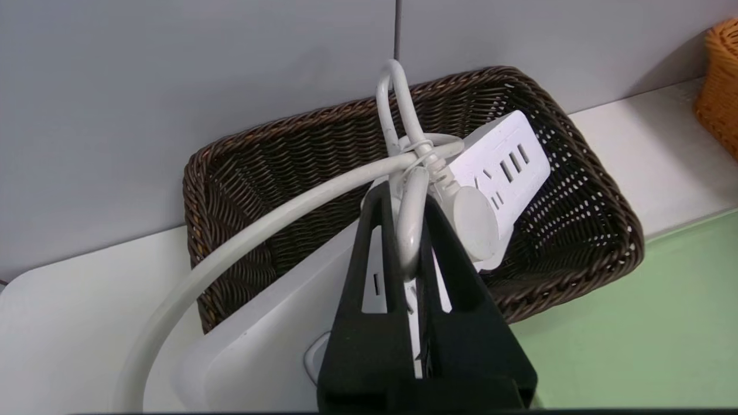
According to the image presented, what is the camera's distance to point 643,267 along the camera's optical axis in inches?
13.50

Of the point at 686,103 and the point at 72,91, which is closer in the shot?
the point at 72,91

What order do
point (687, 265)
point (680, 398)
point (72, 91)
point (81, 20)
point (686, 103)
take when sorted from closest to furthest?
point (81, 20) < point (72, 91) < point (680, 398) < point (687, 265) < point (686, 103)

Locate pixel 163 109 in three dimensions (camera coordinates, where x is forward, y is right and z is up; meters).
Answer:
(0.267, -0.146, 0.070)

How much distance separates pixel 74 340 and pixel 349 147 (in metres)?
0.299

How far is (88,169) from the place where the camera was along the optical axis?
0.291 meters

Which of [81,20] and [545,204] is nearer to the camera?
[81,20]

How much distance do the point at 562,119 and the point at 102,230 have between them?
421 mm

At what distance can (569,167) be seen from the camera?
0.294m

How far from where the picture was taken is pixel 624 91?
43.7 cm

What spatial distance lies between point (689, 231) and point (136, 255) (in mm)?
539

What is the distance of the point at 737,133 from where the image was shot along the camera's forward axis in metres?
0.387

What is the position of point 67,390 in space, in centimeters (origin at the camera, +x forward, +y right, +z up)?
(31.2, -25.2, -15.2)

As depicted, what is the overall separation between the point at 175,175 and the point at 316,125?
0.132m

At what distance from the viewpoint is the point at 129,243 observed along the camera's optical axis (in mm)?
378

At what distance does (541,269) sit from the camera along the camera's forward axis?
1.022 ft

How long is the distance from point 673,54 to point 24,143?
59.8cm

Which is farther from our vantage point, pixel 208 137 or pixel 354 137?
pixel 354 137

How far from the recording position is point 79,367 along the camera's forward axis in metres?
0.320

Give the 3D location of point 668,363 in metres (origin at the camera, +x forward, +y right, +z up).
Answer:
(0.302, 0.244, -0.127)

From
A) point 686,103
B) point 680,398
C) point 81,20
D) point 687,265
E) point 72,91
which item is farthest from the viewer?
point 686,103

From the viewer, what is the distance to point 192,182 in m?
0.278

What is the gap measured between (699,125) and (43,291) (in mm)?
714
